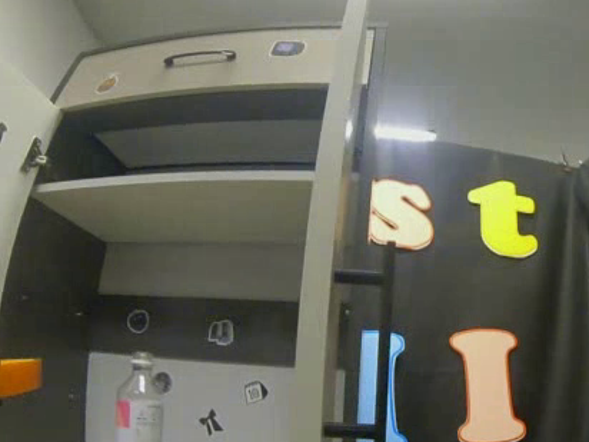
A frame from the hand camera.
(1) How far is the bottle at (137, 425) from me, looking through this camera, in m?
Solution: 0.308 m
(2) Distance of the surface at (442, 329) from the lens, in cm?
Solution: 54.4 cm
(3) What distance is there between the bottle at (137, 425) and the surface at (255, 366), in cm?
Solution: 13.3 cm
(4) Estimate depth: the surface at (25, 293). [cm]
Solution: 35.7 cm
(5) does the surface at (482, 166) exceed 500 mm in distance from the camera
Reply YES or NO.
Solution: YES
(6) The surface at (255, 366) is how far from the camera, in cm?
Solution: 40.4 cm
